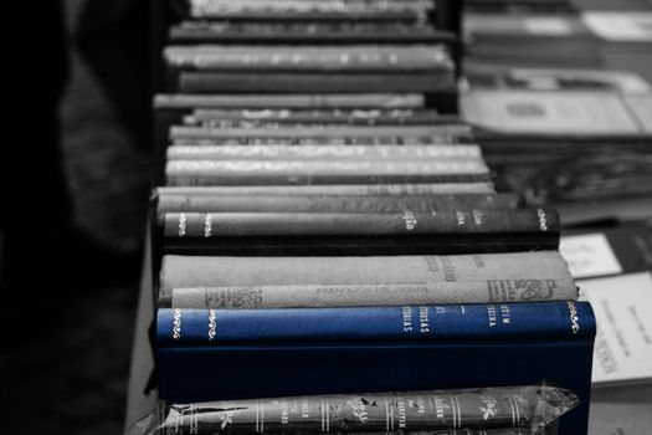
[request] Less than 440 millimetres from the camera: is that where the blue book at <373, 325> is?
[reply] no
[request] Less than 2000 millimetres from the camera: is that where the point at <321, 300> is?
[reply] yes
[request] Less than 500 millimetres from the camera: is that where the point at <312, 336> is?
[reply] no
[request] Less than 1700 millimetres from the camera: is that where the point at <353, 216> is?
[reply] yes
[request] Less than 500 millimetres from the camera: is that where the point at <431, 151> is?
[reply] no
[request] The point at <353, 216> to the blue book at <373, 325>, how far in mm? A rough figure will do. Write numbers in words.
[reply] eighty-four millimetres
